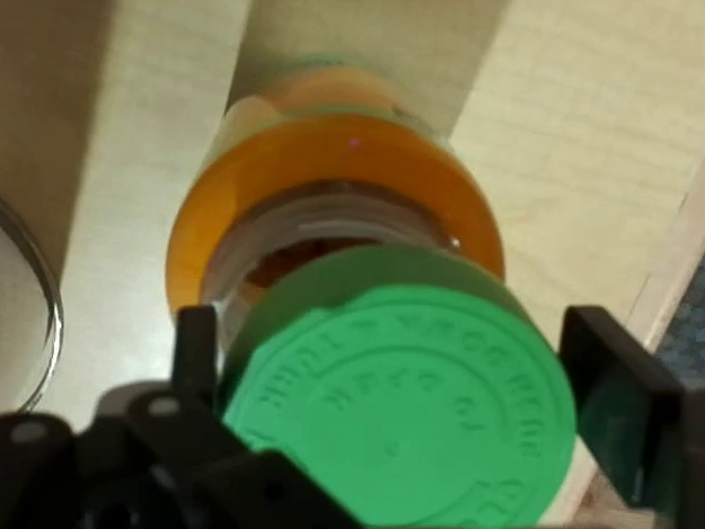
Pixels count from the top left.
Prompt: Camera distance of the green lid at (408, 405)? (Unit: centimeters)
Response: About 15.6 cm

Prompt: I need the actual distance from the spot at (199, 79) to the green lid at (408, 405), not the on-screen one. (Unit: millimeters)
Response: About 221 mm

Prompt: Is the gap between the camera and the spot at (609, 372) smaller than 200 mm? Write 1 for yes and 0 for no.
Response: 1

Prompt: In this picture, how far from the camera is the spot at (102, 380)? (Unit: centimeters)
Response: About 38.5 cm

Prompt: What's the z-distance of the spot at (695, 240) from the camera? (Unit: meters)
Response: About 0.376 m

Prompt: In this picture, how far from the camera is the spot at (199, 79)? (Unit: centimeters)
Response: About 33.7 cm

